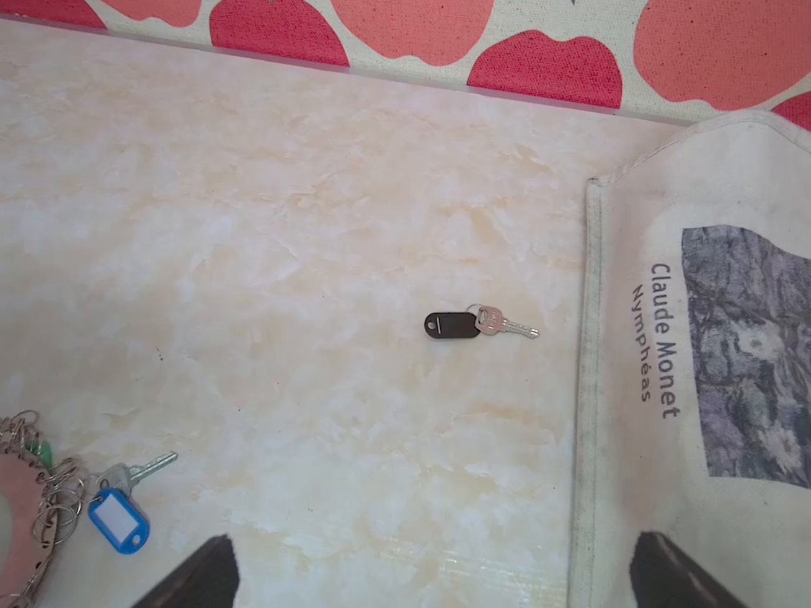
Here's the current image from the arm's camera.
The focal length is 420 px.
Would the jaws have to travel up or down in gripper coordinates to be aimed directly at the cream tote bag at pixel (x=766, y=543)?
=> Go down.
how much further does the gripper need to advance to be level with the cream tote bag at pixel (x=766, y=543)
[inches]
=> Roughly 2.9 in ahead of the tips.
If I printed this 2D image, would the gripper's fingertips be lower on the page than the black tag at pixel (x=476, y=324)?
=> Yes.
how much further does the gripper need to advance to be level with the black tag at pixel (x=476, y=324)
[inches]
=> Roughly 9.8 in ahead of the tips.
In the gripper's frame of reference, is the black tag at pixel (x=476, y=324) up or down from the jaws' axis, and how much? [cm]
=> Move 7.3 cm down.
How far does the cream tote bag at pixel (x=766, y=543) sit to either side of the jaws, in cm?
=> It's 16.7 cm to the right.
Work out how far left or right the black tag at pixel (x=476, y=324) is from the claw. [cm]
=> Looks like 3.9 cm to the right.
